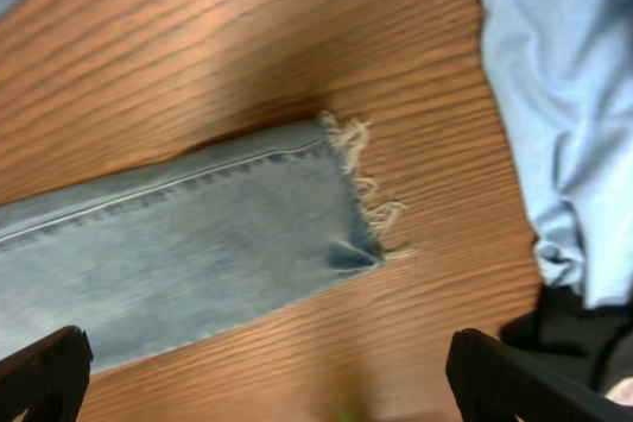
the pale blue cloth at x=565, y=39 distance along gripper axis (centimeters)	15.4
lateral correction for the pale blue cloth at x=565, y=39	right
